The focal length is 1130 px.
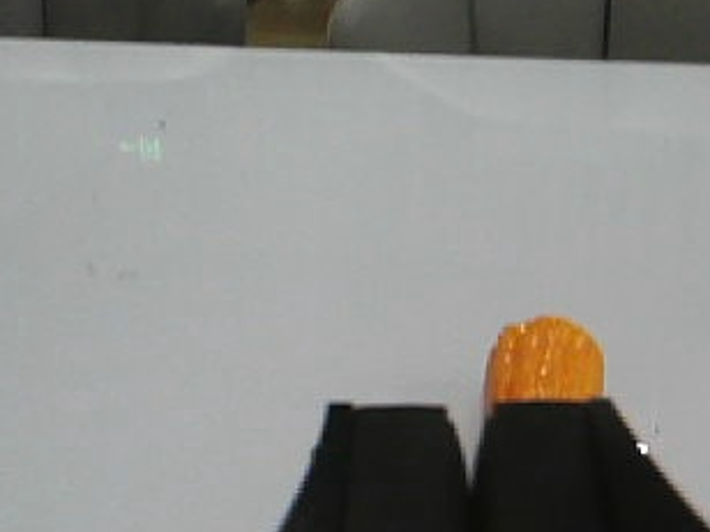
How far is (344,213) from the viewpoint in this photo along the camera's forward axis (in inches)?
25.29

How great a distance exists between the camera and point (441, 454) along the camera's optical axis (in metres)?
0.108

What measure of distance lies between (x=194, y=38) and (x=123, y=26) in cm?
12.2

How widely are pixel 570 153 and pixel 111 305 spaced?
1.016 ft

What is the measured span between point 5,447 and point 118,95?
0.431 metres

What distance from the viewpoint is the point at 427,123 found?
0.767 meters

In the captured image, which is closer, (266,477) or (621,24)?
(266,477)

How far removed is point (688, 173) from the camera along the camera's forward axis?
2.216 ft

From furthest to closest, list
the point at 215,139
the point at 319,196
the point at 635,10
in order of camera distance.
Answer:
the point at 635,10, the point at 215,139, the point at 319,196

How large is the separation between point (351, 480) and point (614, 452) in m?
0.025

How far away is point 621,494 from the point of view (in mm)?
99

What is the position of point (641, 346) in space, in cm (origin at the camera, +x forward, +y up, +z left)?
(50.2, -3.6, -12.8)

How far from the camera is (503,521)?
0.100 meters

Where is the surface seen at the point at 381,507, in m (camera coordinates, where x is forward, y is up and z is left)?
(0.100, -0.021, -0.002)

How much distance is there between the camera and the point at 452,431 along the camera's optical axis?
0.113m

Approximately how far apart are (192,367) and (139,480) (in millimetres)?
78

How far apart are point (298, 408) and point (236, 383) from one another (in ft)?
0.113

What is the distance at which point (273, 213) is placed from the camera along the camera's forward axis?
64.6 cm

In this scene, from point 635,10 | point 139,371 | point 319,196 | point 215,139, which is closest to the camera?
point 139,371

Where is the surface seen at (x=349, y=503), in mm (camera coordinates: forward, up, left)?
(101, -20, 0)

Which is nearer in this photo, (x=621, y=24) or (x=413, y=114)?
(x=413, y=114)

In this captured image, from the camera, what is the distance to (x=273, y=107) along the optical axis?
0.804 metres
